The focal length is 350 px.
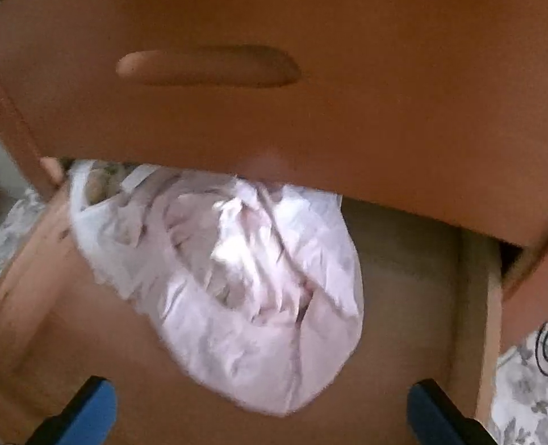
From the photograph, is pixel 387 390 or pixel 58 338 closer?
pixel 387 390

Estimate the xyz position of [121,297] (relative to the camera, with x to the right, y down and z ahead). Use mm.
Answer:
(-129, 61, 270)

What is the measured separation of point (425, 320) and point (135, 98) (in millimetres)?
245

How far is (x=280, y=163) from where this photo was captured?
0.596ft

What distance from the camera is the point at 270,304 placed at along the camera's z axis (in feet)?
0.71

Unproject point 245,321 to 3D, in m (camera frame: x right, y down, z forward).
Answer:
(-0.019, 0.064, 0.219)

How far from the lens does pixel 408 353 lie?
223mm

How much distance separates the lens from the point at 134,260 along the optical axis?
10.86 inches

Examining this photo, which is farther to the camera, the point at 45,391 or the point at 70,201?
the point at 70,201

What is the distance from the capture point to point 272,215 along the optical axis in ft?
0.70

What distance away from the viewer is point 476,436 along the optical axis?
0.210 feet

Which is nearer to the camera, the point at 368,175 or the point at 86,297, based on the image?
the point at 368,175

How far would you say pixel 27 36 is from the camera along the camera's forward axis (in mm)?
150

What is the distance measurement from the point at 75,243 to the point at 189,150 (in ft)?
0.59

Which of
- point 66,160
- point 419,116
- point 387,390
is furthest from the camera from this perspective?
point 66,160

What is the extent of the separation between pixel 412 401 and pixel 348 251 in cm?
13.8

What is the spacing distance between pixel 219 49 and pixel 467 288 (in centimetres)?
22.0

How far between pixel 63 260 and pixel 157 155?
16.2 centimetres

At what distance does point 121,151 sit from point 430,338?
25.4 centimetres

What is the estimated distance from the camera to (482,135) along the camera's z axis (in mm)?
125

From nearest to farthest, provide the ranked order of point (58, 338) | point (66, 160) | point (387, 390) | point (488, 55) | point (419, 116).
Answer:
point (488, 55) → point (419, 116) → point (387, 390) → point (58, 338) → point (66, 160)

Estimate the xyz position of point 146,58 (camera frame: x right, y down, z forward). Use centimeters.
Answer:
(-6.1, -8.4, 15.2)

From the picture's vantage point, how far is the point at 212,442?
19.2 centimetres
